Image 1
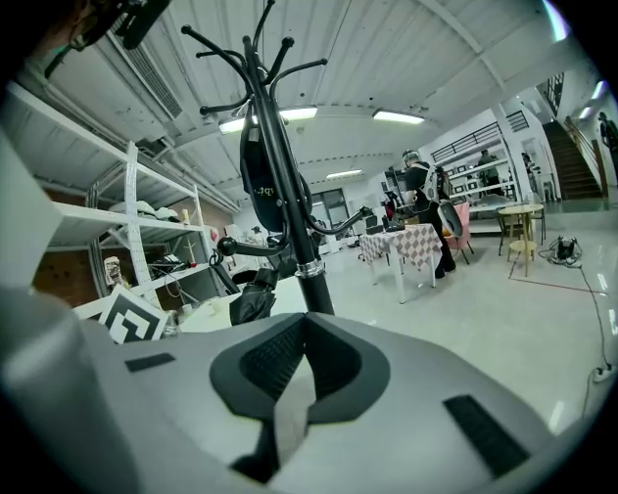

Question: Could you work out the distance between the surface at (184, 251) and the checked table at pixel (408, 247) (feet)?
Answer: 8.1

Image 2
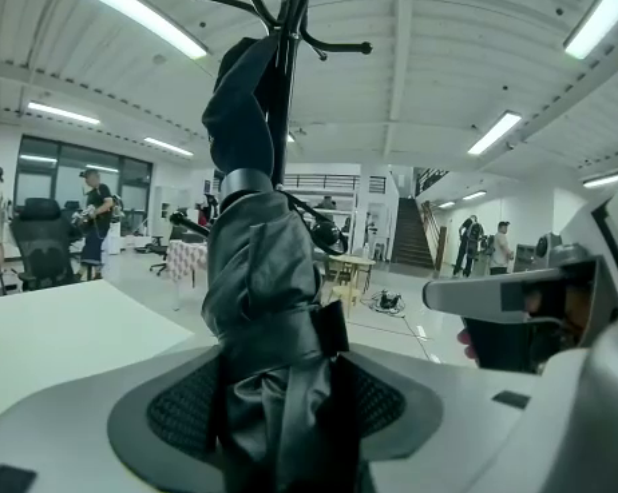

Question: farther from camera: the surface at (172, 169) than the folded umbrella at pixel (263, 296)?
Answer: yes

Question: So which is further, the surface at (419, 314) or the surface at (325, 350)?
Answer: surface at (419, 314)

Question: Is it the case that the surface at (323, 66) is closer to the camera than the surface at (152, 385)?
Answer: no

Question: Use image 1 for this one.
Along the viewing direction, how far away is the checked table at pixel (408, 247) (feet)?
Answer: 4.4

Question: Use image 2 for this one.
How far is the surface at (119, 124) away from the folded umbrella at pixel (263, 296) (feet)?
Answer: 15.6

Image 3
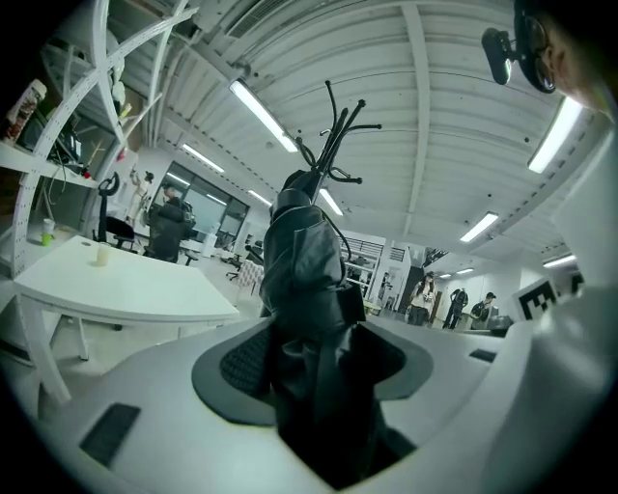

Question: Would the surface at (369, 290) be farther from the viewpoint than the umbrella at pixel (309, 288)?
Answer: yes

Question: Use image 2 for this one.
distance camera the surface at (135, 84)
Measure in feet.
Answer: 5.5

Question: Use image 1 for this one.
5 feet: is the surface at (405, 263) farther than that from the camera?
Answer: yes

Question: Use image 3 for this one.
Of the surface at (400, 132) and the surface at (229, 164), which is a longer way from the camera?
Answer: surface at (229, 164)

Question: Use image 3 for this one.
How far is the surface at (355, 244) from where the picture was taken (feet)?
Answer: 14.3

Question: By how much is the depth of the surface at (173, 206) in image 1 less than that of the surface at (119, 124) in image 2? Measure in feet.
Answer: 3.2

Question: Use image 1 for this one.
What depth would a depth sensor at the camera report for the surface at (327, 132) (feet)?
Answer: 8.1

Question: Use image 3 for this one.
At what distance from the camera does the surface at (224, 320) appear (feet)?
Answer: 1.7

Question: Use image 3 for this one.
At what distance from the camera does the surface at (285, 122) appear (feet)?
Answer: 5.8

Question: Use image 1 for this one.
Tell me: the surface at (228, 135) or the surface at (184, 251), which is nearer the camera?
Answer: surface at (184, 251)

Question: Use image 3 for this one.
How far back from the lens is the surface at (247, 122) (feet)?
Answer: 6.2

